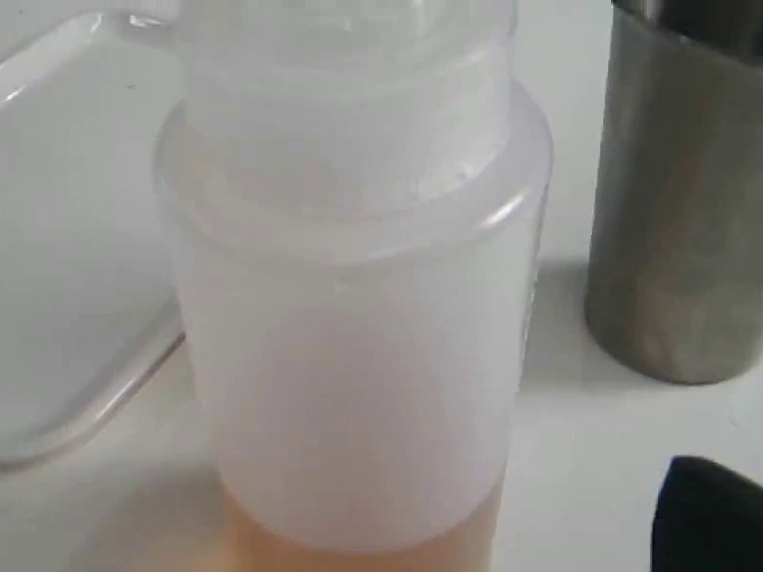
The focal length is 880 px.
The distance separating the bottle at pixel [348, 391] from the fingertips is 3.6 centimetres.
